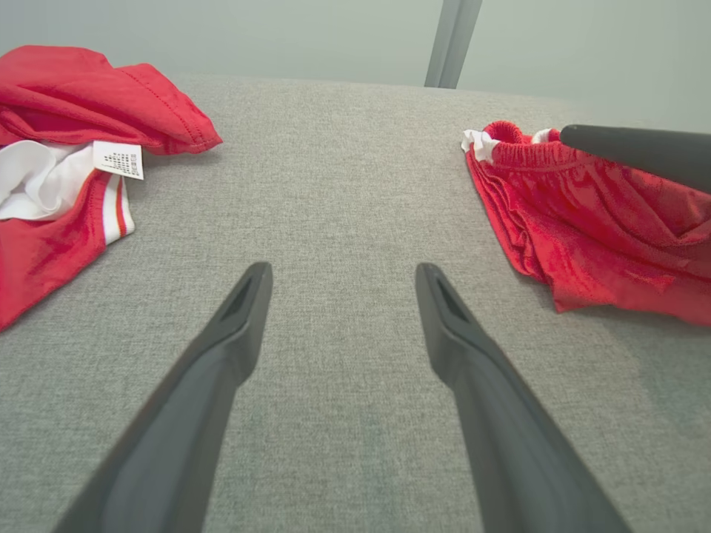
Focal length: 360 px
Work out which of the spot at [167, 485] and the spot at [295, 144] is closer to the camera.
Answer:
spot at [167, 485]
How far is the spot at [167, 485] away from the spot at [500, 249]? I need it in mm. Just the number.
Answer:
207
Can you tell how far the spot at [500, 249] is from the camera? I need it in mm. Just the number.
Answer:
220
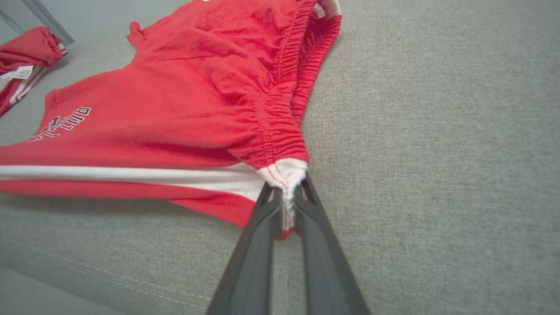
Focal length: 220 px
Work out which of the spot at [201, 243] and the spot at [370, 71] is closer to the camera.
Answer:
spot at [201, 243]
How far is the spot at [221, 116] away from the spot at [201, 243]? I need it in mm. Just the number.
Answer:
79
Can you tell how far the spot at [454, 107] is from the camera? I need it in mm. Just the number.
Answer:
136
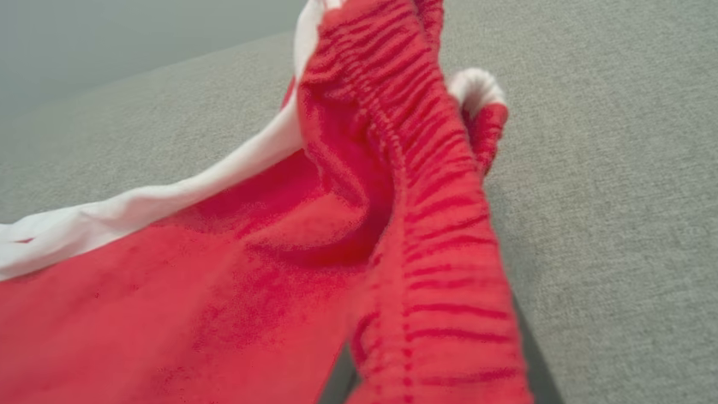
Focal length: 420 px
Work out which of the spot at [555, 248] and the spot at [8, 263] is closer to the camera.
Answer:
spot at [555, 248]
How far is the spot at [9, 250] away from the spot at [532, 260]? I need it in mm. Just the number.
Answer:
216
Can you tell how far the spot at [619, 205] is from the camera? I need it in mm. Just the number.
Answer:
141
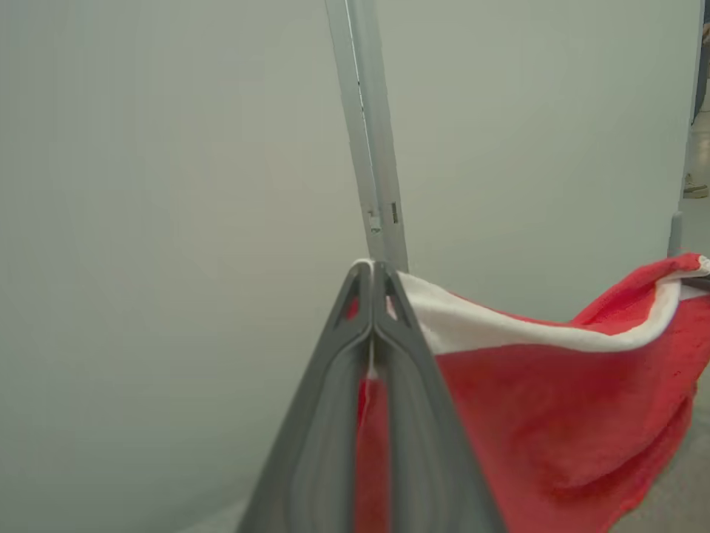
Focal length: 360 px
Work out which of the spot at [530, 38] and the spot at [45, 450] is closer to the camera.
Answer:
spot at [45, 450]
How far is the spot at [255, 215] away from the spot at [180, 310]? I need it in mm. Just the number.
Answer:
161
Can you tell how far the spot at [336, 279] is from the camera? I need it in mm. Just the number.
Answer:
569
